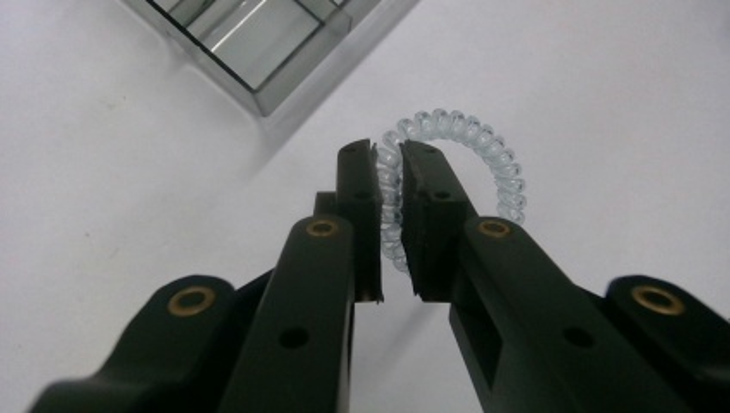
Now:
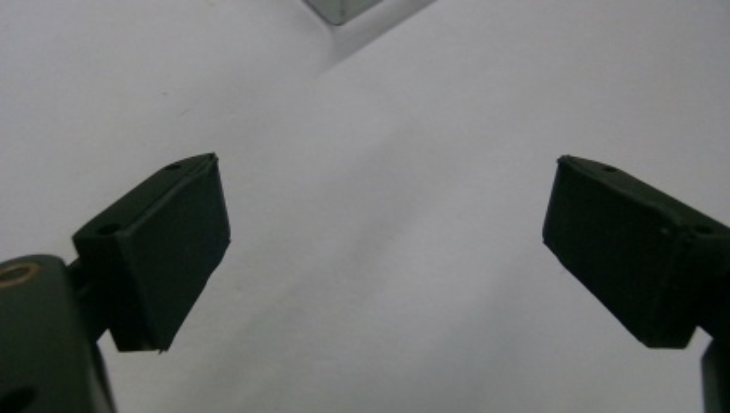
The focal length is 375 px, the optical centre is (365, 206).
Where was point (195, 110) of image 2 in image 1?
[127, 248]
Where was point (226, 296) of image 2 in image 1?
out of view
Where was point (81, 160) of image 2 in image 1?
[19, 330]
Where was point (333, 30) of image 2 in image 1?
[258, 119]
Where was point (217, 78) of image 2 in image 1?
[141, 203]
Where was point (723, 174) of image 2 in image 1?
[668, 215]
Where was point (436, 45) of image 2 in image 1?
[376, 114]
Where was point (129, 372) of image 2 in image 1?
out of view
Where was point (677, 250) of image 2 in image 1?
on the gripper
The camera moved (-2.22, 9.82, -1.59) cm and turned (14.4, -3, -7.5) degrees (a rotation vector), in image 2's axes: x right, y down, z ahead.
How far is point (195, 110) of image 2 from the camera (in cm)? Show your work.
Same point in image 1: (127, 248)
Lens distortion: small
With the camera's turn undone = (127, 248) rotated by (-14.4, 3, 7.5) degrees = (133, 313)
Parallax in y = 313 - 110 = 203 px
Pixels from centre = 313 - 206 = 107 px
Depth = (focal length * move down - pixels from centre * move ahead) / parallax = (375 * 9.82 - 107 * (-1.59)) / 203 = (3682.5 - (-170.13)) / 203 = 3852.63 / 203 = 19.0 cm
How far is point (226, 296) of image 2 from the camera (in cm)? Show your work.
Same point in image 1: out of view, so can't triangulate
Depth: about 16.1 cm
